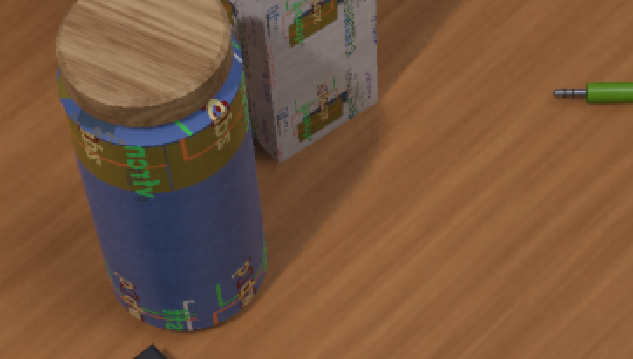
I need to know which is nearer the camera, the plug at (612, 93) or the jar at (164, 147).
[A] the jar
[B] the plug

[A]

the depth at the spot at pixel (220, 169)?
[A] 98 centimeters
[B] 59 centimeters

[B]

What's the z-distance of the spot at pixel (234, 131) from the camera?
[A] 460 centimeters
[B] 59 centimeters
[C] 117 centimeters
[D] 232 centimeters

[B]

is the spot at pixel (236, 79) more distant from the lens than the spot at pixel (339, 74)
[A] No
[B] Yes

[A]

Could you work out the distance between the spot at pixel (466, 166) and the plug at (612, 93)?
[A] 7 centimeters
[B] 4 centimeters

[A]

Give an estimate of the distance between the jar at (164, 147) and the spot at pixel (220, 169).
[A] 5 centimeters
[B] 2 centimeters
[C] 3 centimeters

[C]

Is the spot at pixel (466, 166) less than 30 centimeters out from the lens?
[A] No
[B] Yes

[A]

